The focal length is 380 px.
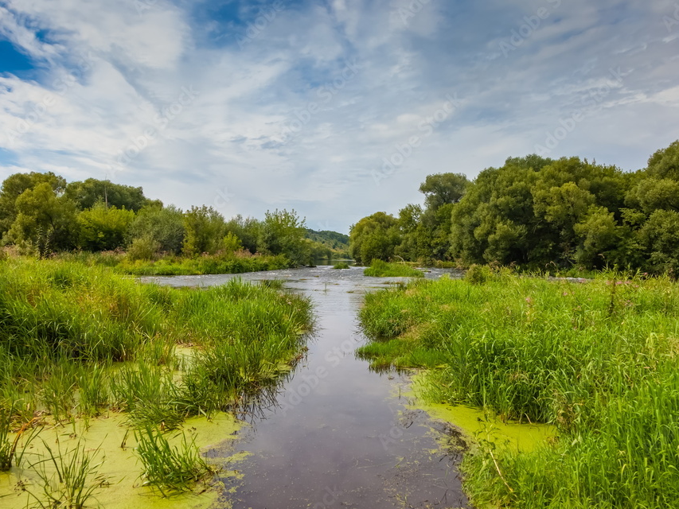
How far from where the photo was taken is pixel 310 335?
10.1 meters

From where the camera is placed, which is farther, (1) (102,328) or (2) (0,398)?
(1) (102,328)

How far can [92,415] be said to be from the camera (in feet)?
14.9

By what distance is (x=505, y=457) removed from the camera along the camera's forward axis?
10.7 ft

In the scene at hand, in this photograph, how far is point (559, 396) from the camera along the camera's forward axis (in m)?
4.09

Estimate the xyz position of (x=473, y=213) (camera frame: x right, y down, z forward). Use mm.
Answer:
(13030, -3966, 36043)

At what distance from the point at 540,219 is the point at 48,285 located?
108 ft

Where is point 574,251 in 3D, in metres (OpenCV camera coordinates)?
(18.40, -0.21, 28.58)

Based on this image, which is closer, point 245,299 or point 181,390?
point 181,390

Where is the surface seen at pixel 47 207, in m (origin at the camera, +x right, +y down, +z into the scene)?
(-21.57, -3.51, 29.54)

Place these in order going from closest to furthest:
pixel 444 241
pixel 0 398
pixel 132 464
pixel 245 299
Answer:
pixel 132 464, pixel 0 398, pixel 245 299, pixel 444 241

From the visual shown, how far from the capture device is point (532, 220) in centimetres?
3208

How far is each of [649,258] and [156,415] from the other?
28692 millimetres

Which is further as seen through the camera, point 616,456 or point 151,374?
point 151,374

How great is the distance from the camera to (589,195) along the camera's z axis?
27477mm

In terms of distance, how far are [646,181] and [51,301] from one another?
1137 inches

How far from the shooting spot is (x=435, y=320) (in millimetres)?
7980

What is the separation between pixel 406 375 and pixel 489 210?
99.6ft

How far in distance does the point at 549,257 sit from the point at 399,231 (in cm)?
2885

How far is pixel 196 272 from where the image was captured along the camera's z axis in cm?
2760

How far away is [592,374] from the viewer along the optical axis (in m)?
4.00

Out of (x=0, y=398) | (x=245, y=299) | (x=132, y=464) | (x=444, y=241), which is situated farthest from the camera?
(x=444, y=241)

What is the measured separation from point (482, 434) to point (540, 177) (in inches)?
1259
